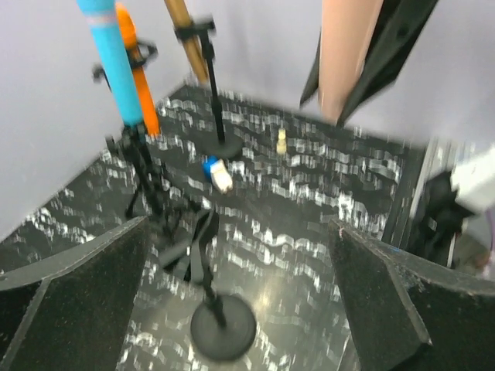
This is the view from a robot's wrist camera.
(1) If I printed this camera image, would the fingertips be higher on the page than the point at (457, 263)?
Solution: yep
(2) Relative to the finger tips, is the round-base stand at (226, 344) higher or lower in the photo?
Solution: lower
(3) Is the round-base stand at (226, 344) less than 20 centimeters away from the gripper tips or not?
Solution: nope
